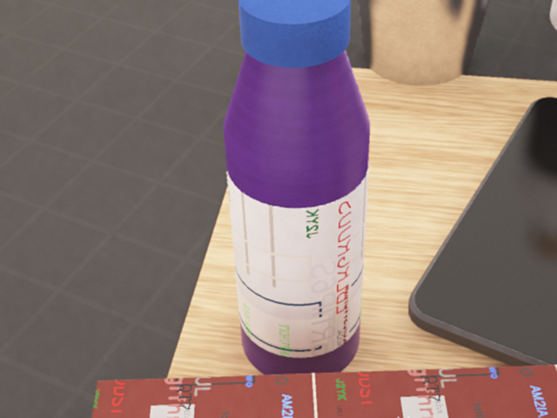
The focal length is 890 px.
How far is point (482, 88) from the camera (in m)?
0.446
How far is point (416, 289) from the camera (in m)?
0.335
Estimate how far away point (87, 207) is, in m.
0.389
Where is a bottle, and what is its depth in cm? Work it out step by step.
Pixel: (298, 186)
Opposite edges: (228, 187), (367, 187)
Size in pixels = 367 - 228 = 139 px
Real size ≈ 4.2 cm
Depth = focal length · real size / size in pixels = 890 · 4.2 / 139 = 26.9 cm
